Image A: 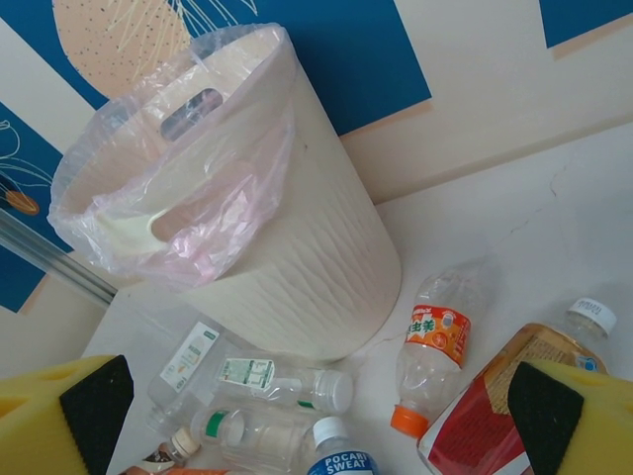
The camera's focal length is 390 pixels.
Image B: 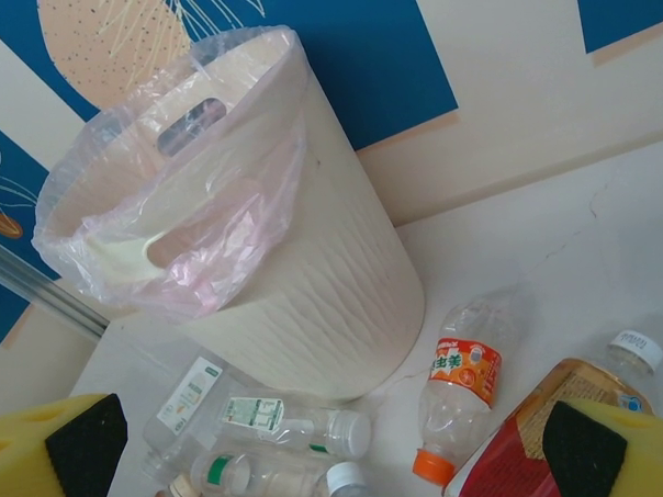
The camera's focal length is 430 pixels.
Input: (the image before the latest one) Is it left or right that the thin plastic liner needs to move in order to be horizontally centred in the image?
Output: Right.
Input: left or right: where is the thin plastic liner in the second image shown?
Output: Left.
